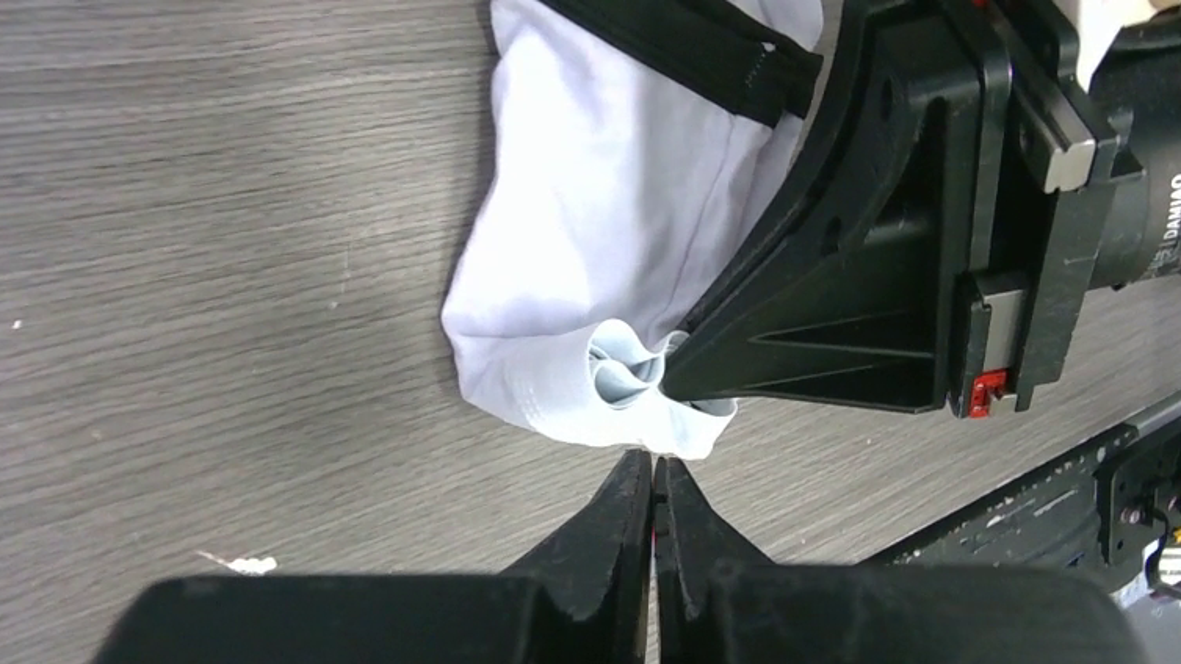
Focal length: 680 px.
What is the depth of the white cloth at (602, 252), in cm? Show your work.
Physical size ~ 10.9 cm
Endpoints: (559, 438), (645, 68)
Size in the image = sqrt((645 - 559)**2 + (438 - 68)**2) = 380 px
Distance = focal length * physical size / size in the image = 680 * 10.9 / 380 = 19.5 cm
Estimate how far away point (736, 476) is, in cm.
27.0
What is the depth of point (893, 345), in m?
0.17
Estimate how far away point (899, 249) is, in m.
0.15
